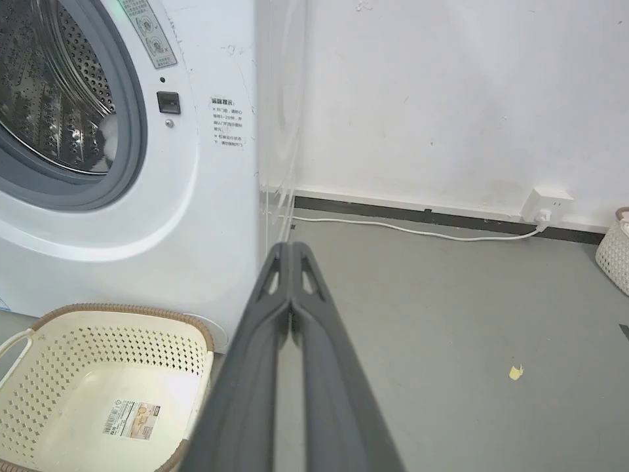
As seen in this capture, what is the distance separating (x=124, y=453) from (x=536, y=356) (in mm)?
791

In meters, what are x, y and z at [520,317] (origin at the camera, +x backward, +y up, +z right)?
(-0.774, -0.186, 0.467)

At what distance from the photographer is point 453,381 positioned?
0.636 m

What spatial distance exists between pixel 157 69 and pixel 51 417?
22.30 inches

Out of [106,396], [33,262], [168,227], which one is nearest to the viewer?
[168,227]

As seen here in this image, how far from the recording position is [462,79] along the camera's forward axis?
755 millimetres

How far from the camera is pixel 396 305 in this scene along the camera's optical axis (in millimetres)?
762

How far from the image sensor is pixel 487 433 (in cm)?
57.0

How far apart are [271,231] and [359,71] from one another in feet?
1.616

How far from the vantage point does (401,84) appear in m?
0.766

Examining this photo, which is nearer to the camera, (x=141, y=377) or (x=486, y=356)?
(x=141, y=377)

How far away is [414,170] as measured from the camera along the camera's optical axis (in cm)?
89.6

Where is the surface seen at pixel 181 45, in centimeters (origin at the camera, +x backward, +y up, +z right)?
(-26.5, 16.7, -11.6)

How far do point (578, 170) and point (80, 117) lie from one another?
46.35 inches

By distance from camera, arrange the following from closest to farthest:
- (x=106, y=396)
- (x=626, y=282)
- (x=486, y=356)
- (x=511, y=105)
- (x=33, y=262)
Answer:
(x=33, y=262)
(x=106, y=396)
(x=486, y=356)
(x=511, y=105)
(x=626, y=282)

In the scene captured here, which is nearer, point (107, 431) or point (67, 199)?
point (67, 199)

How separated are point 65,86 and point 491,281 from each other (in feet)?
3.407

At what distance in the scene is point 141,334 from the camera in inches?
20.52

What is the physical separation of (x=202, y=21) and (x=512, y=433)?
0.747m

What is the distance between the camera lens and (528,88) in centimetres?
76.1

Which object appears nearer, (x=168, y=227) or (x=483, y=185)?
(x=168, y=227)

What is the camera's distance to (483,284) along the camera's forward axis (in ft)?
2.756

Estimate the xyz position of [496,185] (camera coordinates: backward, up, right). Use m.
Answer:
(-0.913, 0.137, 0.489)
